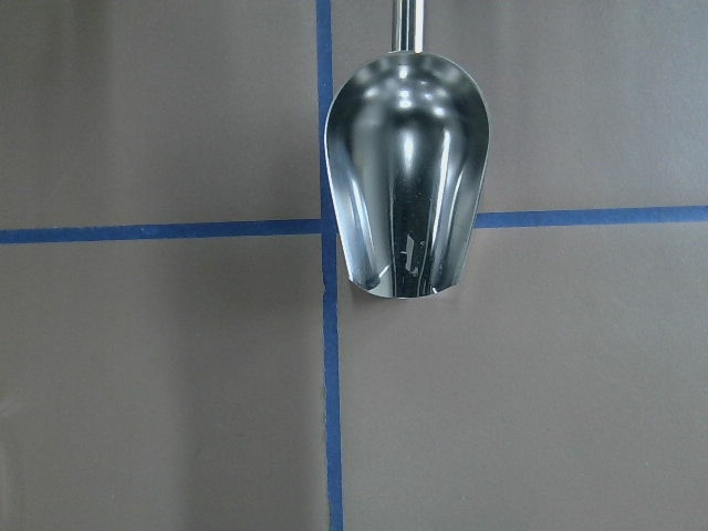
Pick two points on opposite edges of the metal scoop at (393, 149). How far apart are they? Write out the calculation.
Physical size ≈ 9.6 cm
Edge pixels: (324, 149), (487, 149)
Apparent size = 487 - 324 = 163 px
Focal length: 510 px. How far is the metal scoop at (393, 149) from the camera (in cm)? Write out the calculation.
Depth = focal length * physical size / apparent size = 510 * 9.6 / 163 = 30.0 cm
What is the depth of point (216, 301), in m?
0.35
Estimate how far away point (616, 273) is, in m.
0.33
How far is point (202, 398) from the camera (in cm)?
34.6
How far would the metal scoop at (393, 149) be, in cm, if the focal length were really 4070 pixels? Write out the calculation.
Depth = focal length * physical size / apparent size = 4070 * 9.6 / 163 = 239.7 cm
